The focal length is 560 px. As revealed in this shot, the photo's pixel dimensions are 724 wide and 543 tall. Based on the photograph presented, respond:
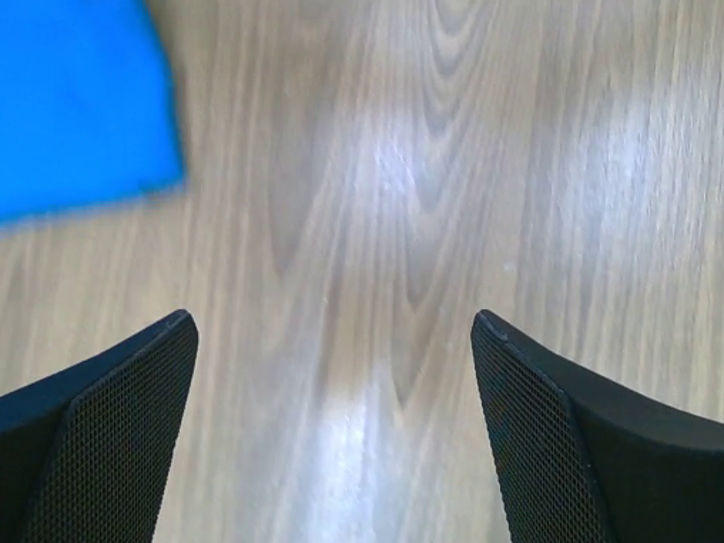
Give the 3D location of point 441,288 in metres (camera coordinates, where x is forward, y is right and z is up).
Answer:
(0.260, 0.036, -0.008)

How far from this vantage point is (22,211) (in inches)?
11.21

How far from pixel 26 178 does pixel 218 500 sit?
190 mm

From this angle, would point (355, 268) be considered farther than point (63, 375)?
Yes

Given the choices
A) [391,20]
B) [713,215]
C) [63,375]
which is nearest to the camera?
[63,375]

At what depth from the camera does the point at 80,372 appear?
3.94 inches

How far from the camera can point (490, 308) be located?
0.840 feet

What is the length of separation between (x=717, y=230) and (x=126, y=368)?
247 millimetres

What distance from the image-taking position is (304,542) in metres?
0.261

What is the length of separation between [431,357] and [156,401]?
0.158m

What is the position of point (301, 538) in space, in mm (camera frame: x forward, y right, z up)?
(261, -28, -124)

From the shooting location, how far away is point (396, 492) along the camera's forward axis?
10.11 inches

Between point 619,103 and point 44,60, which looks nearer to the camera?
point 619,103

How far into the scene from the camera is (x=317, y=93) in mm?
274

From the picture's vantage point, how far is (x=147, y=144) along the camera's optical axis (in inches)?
10.83

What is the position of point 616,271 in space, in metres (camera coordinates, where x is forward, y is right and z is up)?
(0.249, 0.113, 0.000)

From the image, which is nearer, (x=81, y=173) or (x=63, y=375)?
(x=63, y=375)

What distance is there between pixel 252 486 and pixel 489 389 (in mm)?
171

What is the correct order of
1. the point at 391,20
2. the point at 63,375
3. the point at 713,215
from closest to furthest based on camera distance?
1. the point at 63,375
2. the point at 713,215
3. the point at 391,20

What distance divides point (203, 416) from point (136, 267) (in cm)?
8.3

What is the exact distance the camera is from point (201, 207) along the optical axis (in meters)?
0.279

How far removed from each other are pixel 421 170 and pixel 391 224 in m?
0.029

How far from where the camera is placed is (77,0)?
0.286 metres
